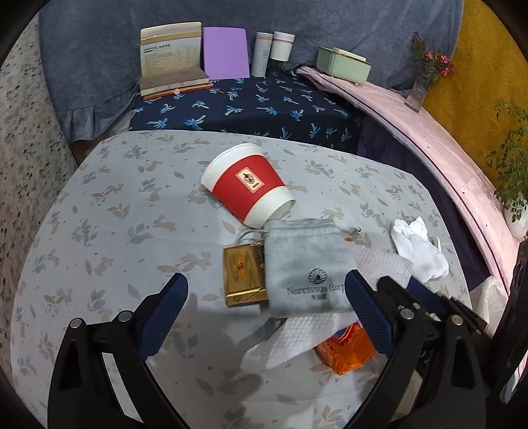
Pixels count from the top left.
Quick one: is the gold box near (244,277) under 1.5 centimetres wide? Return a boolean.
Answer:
False
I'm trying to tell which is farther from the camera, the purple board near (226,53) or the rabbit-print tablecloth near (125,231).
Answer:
The purple board.
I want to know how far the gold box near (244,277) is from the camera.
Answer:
Close to 14.2 centimetres.
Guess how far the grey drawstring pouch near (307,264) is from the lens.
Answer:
I'd say 14.3 centimetres.
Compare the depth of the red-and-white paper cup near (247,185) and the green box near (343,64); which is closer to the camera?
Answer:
That's the red-and-white paper cup.
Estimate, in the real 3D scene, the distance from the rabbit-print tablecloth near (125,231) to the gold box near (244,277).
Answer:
Roughly 14.5 centimetres.
